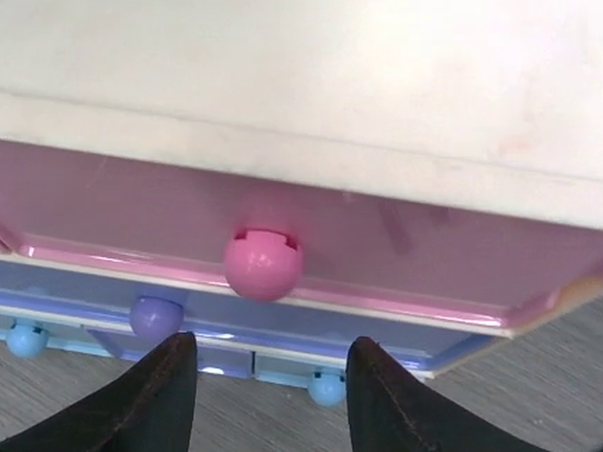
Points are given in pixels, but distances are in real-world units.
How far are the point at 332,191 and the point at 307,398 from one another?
23.4 centimetres

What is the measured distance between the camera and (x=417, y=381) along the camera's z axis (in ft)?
0.357

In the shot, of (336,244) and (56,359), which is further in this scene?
(56,359)

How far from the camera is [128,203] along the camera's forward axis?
0.129 meters

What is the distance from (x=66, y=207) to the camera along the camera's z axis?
13.6cm

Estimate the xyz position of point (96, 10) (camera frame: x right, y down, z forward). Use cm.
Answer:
(-4.1, -4.3, 12.4)

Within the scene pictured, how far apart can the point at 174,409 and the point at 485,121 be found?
81 millimetres

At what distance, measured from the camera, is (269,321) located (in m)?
0.200

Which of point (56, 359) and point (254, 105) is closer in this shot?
point (254, 105)

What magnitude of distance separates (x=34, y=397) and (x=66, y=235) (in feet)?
0.649

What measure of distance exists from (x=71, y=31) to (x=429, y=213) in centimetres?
7.9

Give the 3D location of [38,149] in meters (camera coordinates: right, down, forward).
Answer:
(-0.049, -0.014, 0.111)

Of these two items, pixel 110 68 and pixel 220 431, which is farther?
pixel 220 431

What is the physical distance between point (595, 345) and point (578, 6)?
0.269 meters

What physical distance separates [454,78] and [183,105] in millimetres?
53

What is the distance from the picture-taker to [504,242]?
0.396ft

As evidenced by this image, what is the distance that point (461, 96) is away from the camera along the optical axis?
0.391ft

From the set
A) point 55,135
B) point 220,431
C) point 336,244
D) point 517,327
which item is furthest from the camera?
point 220,431

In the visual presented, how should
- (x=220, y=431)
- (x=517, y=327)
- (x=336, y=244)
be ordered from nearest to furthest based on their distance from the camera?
(x=336, y=244), (x=517, y=327), (x=220, y=431)

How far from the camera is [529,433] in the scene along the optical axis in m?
0.324

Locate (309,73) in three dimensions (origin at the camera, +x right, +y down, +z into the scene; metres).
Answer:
(0.001, -0.030, 0.121)

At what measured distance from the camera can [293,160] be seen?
11.2 cm

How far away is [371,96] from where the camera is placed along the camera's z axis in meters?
0.119
